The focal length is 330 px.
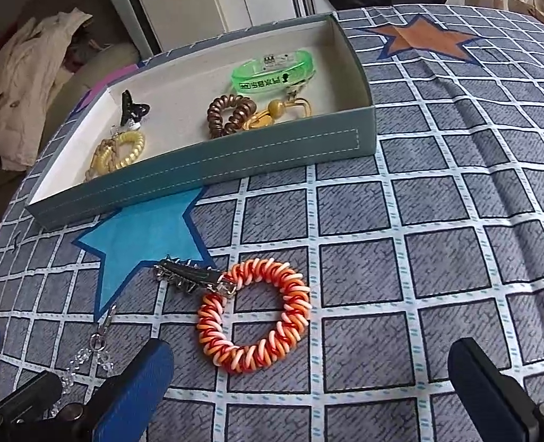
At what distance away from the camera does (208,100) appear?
0.30 meters

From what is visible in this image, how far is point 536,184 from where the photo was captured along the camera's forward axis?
0.15 metres

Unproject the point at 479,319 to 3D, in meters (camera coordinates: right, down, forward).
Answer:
(0.090, 0.042, 0.117)

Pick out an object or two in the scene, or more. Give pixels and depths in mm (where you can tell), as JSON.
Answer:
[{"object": "metal clasp", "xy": [103, 325], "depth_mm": 172}, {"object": "orange coil tie", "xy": [253, 322]}, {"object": "spiked metal hair clip", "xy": [191, 278], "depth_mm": 163}, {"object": "blue-grey tray", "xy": [191, 181], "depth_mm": 215}]

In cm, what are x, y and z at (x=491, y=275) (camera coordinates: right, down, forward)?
(10.2, 2.4, 12.7)

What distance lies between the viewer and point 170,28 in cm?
96.0

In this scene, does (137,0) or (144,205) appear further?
(137,0)

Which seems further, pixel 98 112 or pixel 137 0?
pixel 137 0

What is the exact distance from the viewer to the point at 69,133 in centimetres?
30.0

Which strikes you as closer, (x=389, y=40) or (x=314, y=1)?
(x=389, y=40)

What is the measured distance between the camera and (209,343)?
141mm

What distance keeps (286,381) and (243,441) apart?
3.3 centimetres

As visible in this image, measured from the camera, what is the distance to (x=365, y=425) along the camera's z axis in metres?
0.11

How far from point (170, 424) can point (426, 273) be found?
0.465 feet

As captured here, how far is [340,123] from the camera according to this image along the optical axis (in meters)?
0.18

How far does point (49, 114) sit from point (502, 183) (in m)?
1.19

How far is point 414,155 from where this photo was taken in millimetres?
188

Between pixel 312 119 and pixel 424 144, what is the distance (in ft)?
0.26
